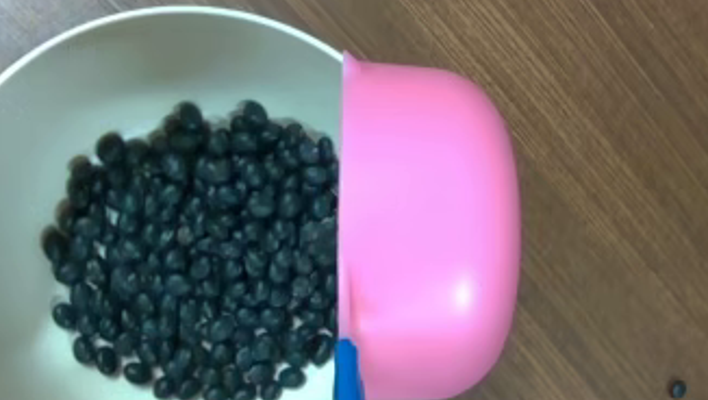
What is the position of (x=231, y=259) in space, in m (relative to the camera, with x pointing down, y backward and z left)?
(0.024, -0.276, 0.048)

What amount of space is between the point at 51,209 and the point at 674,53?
0.313 meters

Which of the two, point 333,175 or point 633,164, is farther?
point 633,164

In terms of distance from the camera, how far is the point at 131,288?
27.1 cm

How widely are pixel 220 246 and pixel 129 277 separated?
36mm

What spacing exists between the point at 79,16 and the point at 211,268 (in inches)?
5.29

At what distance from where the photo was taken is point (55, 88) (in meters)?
0.234

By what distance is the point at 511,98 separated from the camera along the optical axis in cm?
35.4

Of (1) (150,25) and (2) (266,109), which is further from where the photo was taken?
(2) (266,109)

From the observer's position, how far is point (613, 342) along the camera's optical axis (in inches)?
14.08

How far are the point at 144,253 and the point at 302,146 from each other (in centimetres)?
7.4

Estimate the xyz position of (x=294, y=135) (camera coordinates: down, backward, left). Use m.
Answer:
(-0.025, -0.278, 0.023)

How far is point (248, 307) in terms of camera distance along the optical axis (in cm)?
28.1

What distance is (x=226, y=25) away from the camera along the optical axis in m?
0.235

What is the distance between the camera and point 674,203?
368 mm

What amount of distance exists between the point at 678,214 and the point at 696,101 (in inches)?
2.41

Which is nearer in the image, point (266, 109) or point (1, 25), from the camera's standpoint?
point (266, 109)

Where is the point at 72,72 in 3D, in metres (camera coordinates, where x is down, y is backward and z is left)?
(-0.041, -0.232, 0.091)

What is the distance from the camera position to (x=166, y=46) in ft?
0.795

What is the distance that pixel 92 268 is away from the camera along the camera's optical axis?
27.0 cm

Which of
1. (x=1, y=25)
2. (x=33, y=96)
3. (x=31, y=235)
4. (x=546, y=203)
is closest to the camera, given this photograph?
(x=33, y=96)

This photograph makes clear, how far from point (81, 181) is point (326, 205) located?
94 millimetres

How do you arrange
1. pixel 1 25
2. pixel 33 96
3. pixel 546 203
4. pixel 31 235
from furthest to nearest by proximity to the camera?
pixel 546 203 > pixel 1 25 > pixel 31 235 > pixel 33 96
